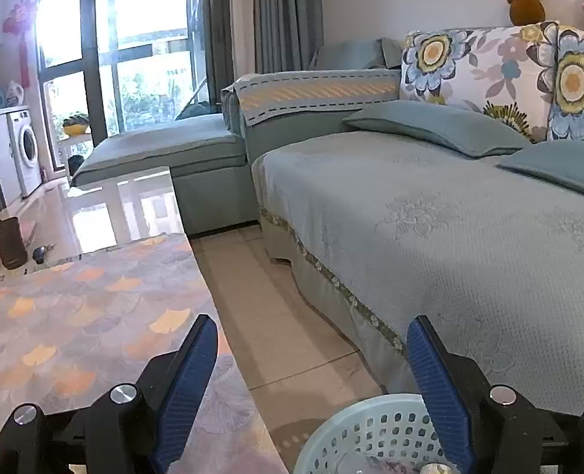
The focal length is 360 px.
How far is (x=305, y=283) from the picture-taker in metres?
1.03

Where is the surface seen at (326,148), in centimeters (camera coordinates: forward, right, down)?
(105.8, 10.3, -26.5)

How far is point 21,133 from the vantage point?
2.71 meters

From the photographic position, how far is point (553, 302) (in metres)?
0.35

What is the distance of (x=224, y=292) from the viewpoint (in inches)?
46.63

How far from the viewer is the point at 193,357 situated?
0.10 m

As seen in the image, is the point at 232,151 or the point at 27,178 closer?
the point at 232,151

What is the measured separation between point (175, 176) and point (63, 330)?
1.03 m

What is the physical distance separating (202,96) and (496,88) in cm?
220.5

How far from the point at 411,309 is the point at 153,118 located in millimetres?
3589

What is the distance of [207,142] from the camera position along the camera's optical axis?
4.508 ft

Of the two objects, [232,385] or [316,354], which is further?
[316,354]

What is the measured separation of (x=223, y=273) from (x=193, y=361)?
48.03 inches

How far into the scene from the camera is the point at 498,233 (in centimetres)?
49.4

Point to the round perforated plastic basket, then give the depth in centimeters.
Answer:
(363, 426), 44.7 centimeters

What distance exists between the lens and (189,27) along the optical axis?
318.0 centimetres

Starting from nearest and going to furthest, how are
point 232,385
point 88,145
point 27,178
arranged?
point 232,385
point 27,178
point 88,145

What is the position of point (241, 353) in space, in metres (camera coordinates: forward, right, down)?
(0.920, -0.137, 0.308)
